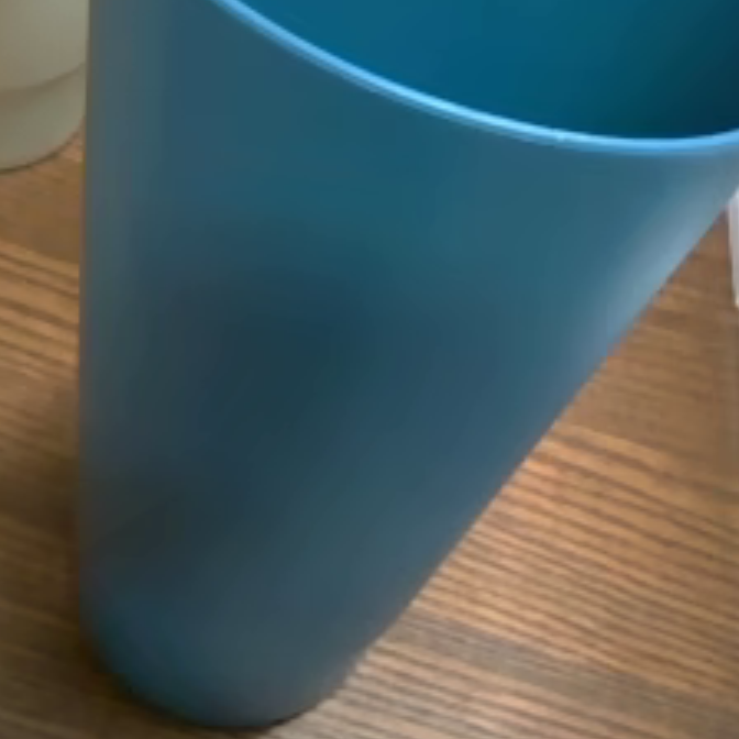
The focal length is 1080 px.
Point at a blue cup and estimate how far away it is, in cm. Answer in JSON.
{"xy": [367, 219], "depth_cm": 11.1}
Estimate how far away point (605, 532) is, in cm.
28.4
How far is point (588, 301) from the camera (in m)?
0.125
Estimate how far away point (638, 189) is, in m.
0.110
